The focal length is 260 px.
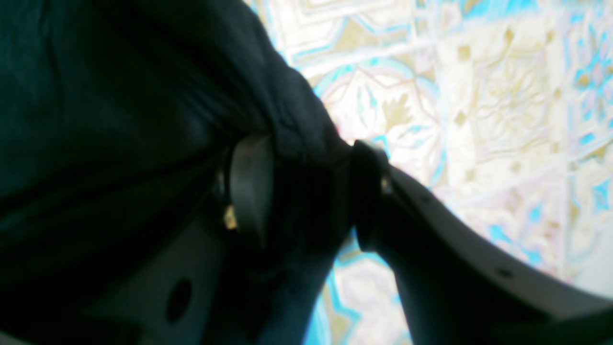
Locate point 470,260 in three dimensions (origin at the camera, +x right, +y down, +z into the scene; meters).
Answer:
(0.035, 0.019, 0.056)

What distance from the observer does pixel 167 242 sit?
2.45 inches

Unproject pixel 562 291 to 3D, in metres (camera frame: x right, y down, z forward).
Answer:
(0.048, 0.022, 0.048)

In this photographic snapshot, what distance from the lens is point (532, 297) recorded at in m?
0.046

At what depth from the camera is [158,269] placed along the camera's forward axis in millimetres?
59

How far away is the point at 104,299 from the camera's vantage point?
0.150 ft

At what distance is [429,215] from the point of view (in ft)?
0.232

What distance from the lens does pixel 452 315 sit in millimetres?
61

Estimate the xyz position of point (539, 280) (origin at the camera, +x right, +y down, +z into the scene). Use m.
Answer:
(0.046, 0.021, 0.051)

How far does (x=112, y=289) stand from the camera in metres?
0.048

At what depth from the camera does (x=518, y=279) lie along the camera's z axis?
0.051 meters

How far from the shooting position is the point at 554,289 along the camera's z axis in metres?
0.048
